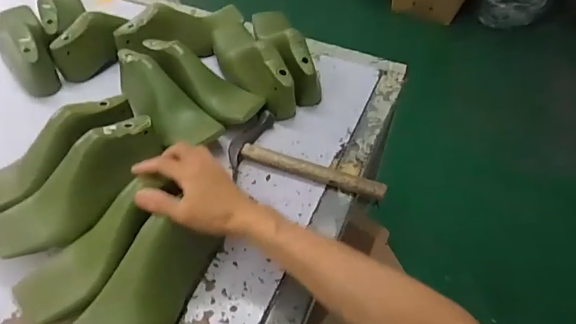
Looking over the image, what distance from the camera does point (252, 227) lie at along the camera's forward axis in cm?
43.1

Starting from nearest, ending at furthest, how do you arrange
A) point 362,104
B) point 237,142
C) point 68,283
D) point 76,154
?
1. point 68,283
2. point 76,154
3. point 237,142
4. point 362,104

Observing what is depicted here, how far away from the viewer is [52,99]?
718mm

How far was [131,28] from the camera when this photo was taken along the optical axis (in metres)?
0.72

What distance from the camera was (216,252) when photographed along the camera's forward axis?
0.51 m

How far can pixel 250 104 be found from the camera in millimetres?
632

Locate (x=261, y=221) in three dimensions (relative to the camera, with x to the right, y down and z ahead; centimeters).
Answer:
(-2.8, 6.2, 43.4)

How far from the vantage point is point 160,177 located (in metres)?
0.48

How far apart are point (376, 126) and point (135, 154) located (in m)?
0.36

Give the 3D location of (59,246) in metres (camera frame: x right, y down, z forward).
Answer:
(-0.270, 0.099, 0.497)

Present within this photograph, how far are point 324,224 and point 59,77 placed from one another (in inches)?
20.79

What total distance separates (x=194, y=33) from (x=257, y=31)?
0.12m

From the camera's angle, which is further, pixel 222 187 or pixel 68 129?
pixel 68 129

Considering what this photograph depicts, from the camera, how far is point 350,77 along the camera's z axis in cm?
74.9

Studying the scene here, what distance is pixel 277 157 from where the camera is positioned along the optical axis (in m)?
0.59

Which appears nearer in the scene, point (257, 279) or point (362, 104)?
point (257, 279)

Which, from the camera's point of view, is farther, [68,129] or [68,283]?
[68,129]

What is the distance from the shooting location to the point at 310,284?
409 mm

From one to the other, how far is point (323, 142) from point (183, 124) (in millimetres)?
213

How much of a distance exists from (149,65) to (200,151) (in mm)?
203

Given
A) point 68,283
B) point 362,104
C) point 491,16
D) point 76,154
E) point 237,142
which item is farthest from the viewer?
point 491,16

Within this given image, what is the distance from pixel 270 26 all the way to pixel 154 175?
1.366 ft

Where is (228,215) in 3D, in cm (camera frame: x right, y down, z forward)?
(-6.2, 5.6, 43.9)
